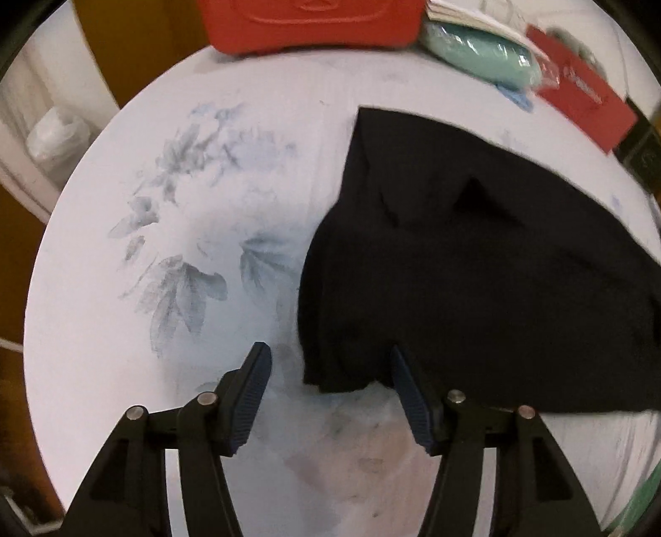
Prompt: How much further from the camera does the point at (207, 117) appear to be than the point at (310, 401)? Use mm. Digits only.
Response: 88

Prompt: Which of the point at (381, 223) and the point at (288, 381) is the camera farther from?
Response: point at (381, 223)

Prompt: Which one is closer to the lens, the point at (190, 212) or the point at (147, 323), in this image?
Response: point at (147, 323)

Prompt: how about the point at (174, 224), is it farther than 300 mm from the camera
Return a boolean.
Response: False

